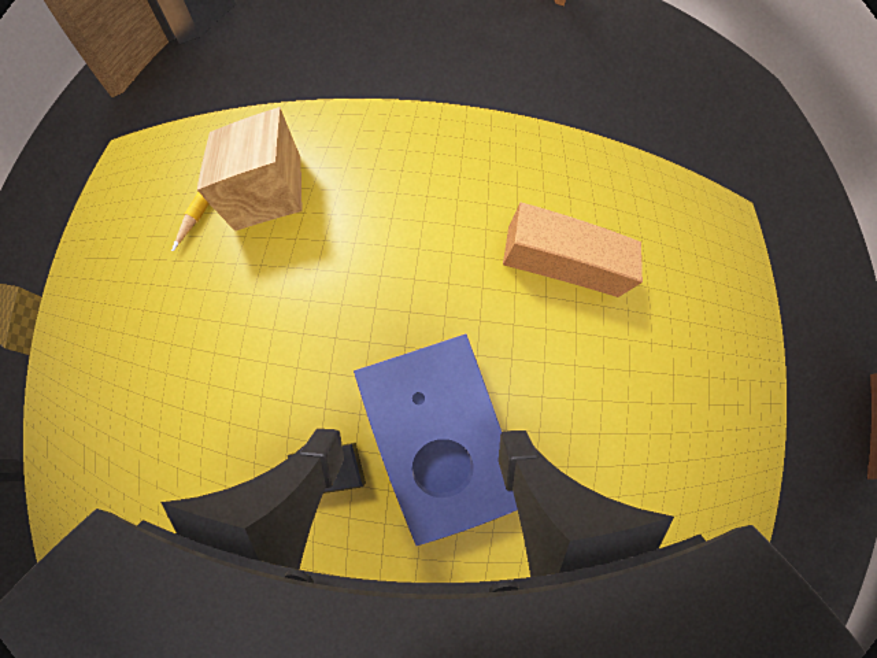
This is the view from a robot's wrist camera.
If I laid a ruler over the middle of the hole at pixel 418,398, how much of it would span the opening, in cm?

approximately 0.5 centimetres

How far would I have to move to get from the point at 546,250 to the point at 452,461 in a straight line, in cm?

approximately 10.8 centimetres

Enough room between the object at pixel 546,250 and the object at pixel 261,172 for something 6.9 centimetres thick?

yes

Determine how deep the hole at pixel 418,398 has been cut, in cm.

approximately 0.4 centimetres

